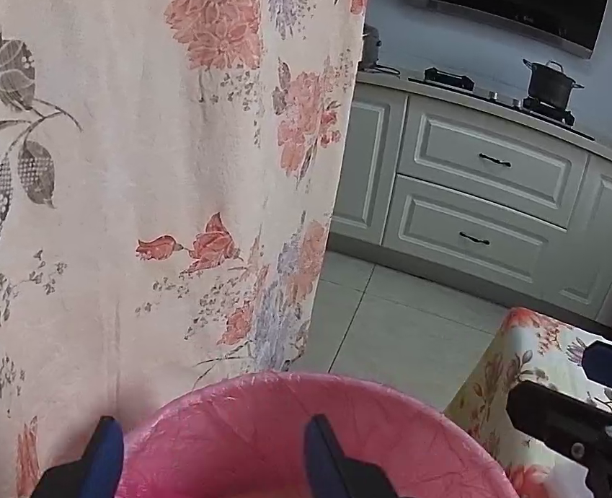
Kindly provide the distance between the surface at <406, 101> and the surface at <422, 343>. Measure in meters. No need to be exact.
0.88
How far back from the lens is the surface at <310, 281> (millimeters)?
649
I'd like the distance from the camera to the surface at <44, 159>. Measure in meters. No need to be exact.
0.16
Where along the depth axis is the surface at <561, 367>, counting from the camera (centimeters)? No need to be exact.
45
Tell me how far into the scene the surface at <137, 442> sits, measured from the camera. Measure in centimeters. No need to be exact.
20
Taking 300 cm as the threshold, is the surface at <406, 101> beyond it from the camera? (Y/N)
N.
